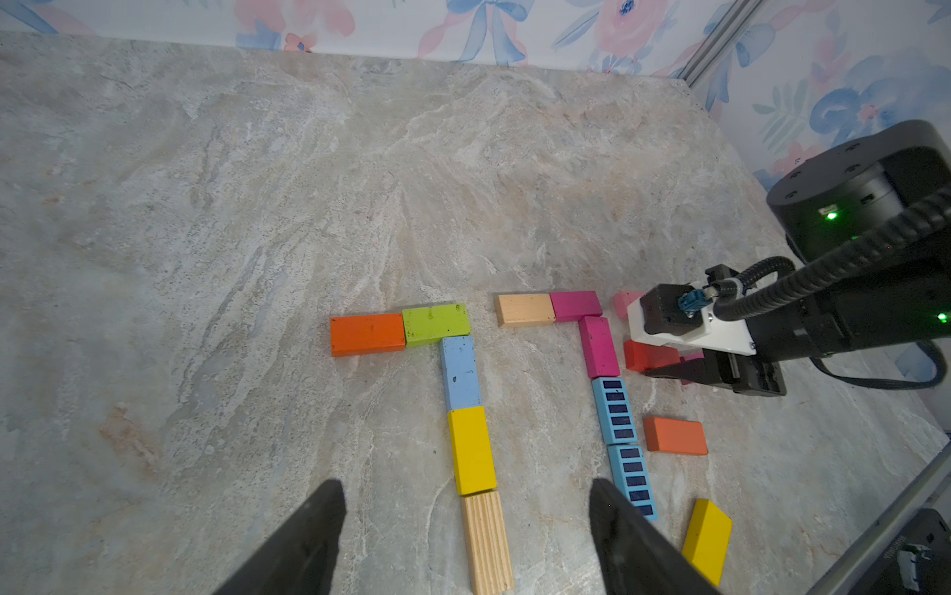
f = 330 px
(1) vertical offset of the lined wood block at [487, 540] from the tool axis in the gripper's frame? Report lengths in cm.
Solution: down: 17.2 centimeters
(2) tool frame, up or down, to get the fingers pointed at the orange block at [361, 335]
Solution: down
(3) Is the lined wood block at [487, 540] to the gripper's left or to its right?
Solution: right
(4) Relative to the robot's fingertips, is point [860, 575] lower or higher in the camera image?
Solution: lower
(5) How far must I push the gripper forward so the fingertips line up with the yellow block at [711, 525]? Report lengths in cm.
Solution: 12.2 centimeters
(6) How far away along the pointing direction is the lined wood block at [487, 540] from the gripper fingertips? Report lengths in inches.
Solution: 3.3 inches
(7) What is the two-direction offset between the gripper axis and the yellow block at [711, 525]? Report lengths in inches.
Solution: right: 8.7 inches, then down: 8.6 inches
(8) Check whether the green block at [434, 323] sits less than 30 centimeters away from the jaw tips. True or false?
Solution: true
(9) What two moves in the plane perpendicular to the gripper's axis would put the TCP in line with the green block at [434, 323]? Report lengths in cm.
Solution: left: 3.2 centimeters, then down: 6.6 centimeters
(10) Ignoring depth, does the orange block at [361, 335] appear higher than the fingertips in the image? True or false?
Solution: true
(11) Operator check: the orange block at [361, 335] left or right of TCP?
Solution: left
